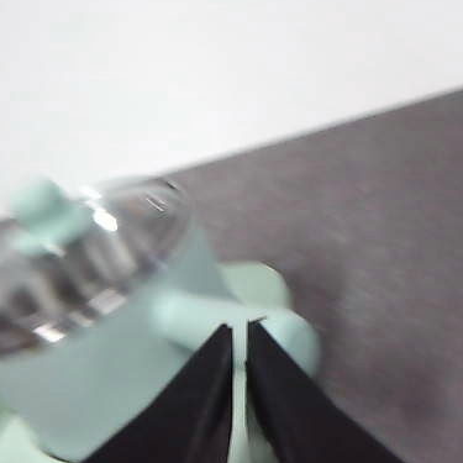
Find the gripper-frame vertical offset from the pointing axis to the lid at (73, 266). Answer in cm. down 7.4 cm
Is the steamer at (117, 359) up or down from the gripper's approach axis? down
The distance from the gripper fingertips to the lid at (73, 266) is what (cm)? 21.8 cm
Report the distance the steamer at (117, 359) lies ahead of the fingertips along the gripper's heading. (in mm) 129 mm
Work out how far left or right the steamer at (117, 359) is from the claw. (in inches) left 2.4 in
